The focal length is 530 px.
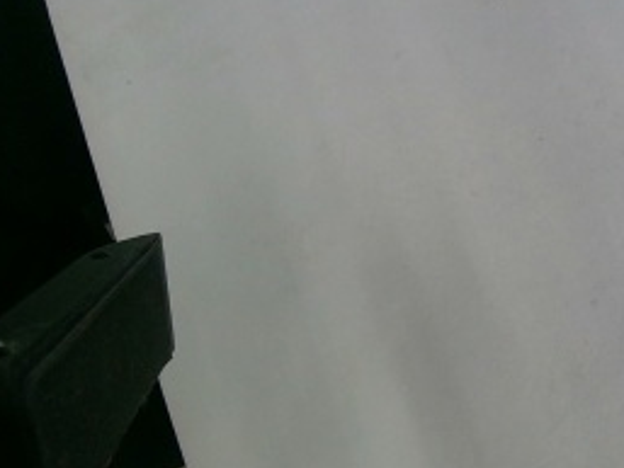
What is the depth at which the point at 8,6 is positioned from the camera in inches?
14.67

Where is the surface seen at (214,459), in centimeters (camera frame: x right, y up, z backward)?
(-3.6, -8.6, -20.8)

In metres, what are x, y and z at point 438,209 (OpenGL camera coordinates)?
(0.049, 0.009, -0.200)

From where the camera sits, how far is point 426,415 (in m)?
0.191

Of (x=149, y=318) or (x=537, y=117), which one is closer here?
(x=149, y=318)

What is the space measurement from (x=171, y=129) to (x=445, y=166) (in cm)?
11.8

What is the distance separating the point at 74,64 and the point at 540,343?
0.233 meters

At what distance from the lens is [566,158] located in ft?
0.627

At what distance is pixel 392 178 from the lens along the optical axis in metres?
0.207

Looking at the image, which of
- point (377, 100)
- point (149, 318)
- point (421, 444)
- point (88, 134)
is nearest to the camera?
point (149, 318)

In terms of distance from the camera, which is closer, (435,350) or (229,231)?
(435,350)

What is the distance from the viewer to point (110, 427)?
0.078 metres

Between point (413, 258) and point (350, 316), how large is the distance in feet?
0.108

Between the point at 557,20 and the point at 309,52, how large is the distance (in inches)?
4.00

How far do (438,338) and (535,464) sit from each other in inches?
2.15

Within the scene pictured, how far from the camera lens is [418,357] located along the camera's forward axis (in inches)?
7.66

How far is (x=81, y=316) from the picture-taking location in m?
0.072

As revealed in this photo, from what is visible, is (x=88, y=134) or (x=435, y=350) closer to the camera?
(x=435, y=350)

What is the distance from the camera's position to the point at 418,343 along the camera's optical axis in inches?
7.69

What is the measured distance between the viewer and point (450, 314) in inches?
7.64

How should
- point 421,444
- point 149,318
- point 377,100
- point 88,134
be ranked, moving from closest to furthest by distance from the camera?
point 149,318 → point 421,444 → point 377,100 → point 88,134

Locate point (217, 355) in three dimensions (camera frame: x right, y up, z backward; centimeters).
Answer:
(-3.7, -4.8, -21.4)

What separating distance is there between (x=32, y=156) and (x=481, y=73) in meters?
0.281
